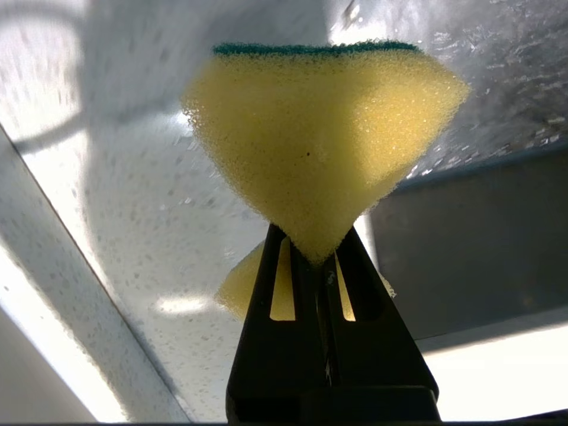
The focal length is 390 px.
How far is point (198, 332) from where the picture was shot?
0.245m

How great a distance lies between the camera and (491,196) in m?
0.392

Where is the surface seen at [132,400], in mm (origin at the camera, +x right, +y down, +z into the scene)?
(-89, 110, 221)

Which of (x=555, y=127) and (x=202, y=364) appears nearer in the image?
(x=202, y=364)

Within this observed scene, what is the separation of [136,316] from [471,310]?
238 mm

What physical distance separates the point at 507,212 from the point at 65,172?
36.8 cm

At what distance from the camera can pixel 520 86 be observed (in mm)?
406

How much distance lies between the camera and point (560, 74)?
1.317ft

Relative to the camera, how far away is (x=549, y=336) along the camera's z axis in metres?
0.268

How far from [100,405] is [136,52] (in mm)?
183

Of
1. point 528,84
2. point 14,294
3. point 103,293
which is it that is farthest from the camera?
point 528,84

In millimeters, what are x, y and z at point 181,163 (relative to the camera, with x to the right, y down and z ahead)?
(-51, -25, 190)

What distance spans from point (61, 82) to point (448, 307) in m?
0.290

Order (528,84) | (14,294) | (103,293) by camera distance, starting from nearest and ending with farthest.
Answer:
(14,294) → (103,293) → (528,84)

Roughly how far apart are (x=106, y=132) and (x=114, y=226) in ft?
0.170

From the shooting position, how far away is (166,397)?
26.2 cm

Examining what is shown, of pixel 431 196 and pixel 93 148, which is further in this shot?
pixel 431 196

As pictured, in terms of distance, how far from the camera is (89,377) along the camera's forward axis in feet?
0.648

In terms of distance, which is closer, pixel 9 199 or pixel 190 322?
pixel 9 199

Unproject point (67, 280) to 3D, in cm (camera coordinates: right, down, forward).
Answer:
(-11.1, 3.5, 19.3)

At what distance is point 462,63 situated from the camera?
0.396 metres

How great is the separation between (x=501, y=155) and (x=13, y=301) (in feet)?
1.496

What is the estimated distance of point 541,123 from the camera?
1.367ft
